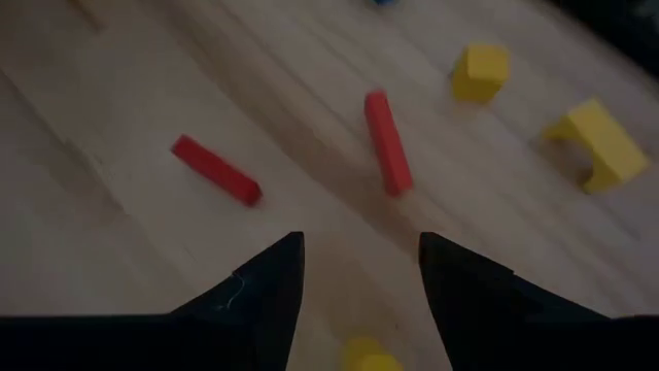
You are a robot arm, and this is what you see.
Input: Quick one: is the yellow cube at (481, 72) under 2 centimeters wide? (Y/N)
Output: N
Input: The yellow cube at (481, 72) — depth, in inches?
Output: 9.4 inches
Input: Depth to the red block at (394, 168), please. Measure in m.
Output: 0.222 meters
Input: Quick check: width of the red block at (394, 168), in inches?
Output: 0.7 inches
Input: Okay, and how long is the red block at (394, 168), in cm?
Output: 7.4 centimeters
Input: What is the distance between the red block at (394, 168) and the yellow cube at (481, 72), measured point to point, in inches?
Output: 3.8 inches
